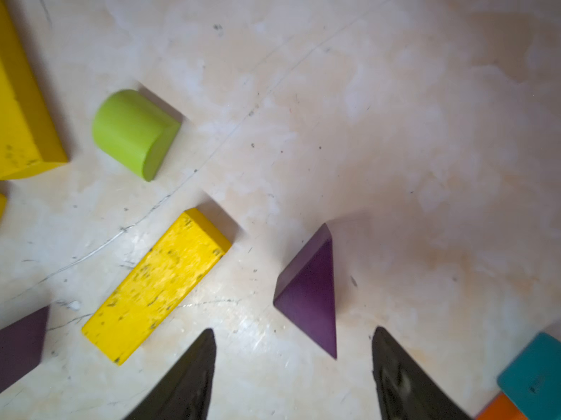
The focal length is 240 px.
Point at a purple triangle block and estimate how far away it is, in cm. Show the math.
Location: (304, 291)
Opposite edges: (275, 293), (333, 291)
Apparent span = sqrt((333 - 275)**2 + (293 - 291)**2) = 58 px
Real span ~ 2.8 cm
Depth = focal length * real span / apparent span = 240 * 2.8 / 58 = 11.6 cm
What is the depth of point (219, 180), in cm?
13.4
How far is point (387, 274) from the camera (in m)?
0.138
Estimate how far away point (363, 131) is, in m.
0.129
